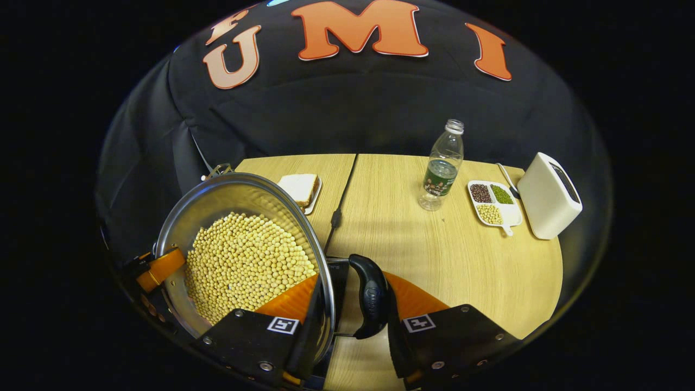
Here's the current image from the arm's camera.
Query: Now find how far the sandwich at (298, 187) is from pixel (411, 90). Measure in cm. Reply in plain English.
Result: Best guess: 47.0 centimetres.
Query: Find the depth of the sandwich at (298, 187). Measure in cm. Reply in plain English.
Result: It's about 43.3 centimetres away.
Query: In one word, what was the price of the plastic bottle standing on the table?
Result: Unknown
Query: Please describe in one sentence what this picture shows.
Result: A wide-angle view shows a gripper holding the black handle of a metal pan filled with pale yellow beans above a wooden table, with several other items on the table and large orange letters on a dark backdrop.
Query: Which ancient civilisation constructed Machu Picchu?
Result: The Inca
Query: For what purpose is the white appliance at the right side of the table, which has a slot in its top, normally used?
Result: Toasting bread
